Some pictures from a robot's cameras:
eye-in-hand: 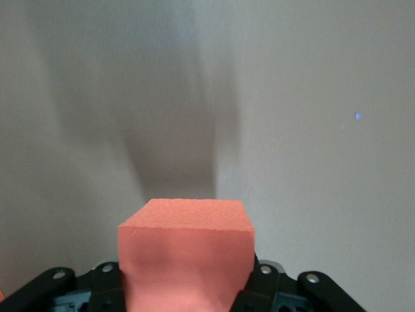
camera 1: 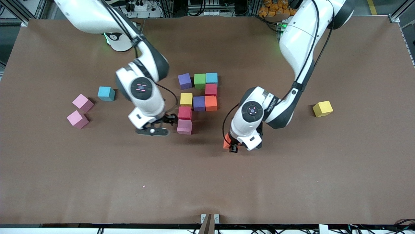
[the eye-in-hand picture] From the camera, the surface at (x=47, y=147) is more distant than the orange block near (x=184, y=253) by ten centimetres.
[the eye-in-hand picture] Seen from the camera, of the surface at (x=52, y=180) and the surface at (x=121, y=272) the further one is the surface at (x=52, y=180).
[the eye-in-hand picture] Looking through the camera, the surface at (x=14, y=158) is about twenty-one centimetres away.
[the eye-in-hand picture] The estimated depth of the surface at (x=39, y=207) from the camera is twenty-two centimetres.
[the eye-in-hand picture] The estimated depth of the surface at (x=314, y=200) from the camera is twenty-three centimetres.
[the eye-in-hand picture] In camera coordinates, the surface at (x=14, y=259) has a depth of twenty-three centimetres.
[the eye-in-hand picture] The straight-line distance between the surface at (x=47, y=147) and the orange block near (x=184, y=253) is seventeen centimetres.
